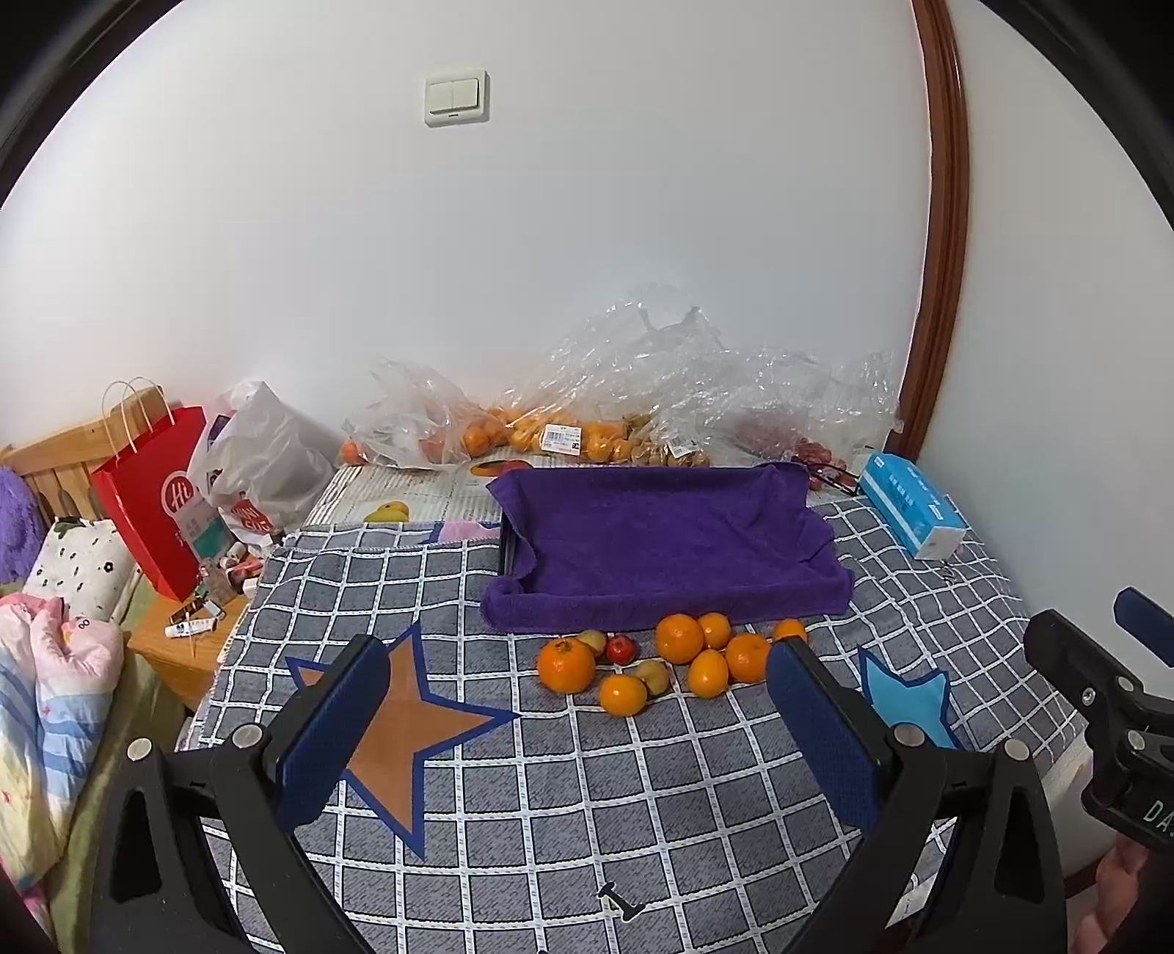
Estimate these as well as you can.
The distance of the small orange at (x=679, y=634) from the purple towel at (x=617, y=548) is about 141 mm.
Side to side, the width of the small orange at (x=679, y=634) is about 39 mm.
